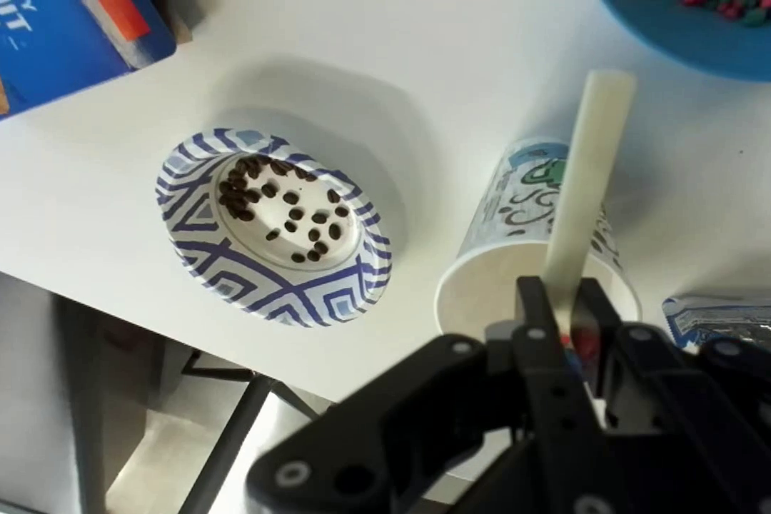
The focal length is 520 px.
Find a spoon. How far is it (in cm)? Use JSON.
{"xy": [583, 193], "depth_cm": 14.5}
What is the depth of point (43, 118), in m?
0.332
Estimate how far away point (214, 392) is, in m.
2.029
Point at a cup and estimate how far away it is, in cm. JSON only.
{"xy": [517, 210], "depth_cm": 22.3}
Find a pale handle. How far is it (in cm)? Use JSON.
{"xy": [597, 143], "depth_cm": 13.7}
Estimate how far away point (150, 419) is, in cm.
224.4
